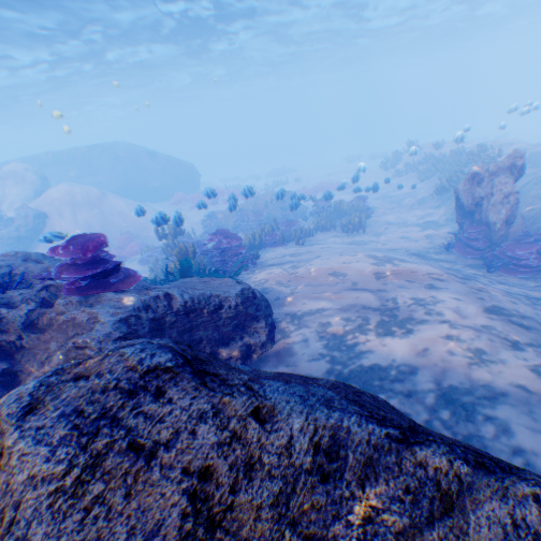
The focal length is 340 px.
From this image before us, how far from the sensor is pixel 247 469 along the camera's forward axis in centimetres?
130

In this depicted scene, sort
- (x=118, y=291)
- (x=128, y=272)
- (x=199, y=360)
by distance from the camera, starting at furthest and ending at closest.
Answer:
(x=128, y=272)
(x=118, y=291)
(x=199, y=360)

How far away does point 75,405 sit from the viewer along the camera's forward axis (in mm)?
1322

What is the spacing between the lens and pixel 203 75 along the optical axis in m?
43.1

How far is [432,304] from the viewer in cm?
571

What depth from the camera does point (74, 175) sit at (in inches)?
1208

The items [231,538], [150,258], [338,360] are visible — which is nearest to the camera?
[231,538]

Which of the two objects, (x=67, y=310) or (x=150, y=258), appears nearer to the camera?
(x=67, y=310)

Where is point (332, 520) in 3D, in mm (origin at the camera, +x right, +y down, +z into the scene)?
(216, 877, 1157)

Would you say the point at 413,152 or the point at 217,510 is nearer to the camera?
the point at 217,510

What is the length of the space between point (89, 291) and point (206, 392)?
3.41 metres

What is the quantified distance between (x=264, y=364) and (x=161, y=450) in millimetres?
3847

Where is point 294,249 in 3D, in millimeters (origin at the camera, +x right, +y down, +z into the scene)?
(871, -717, 12485)

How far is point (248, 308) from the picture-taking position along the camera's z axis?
526 centimetres

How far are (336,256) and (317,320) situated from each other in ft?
11.1

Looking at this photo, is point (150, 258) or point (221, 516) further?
point (150, 258)

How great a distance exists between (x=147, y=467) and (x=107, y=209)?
73.5 ft

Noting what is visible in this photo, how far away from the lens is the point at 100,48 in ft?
87.6

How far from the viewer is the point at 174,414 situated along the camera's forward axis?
4.53 ft

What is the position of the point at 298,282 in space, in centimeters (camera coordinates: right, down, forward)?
(62, 29, 750)

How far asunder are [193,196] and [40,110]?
111 ft

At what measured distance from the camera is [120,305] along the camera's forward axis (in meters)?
4.01

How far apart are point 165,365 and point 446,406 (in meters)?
3.42
